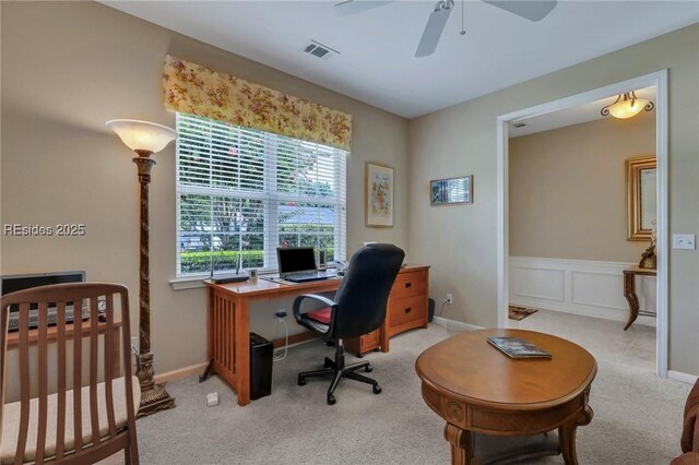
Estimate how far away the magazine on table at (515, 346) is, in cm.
164.1
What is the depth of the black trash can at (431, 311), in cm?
384.0
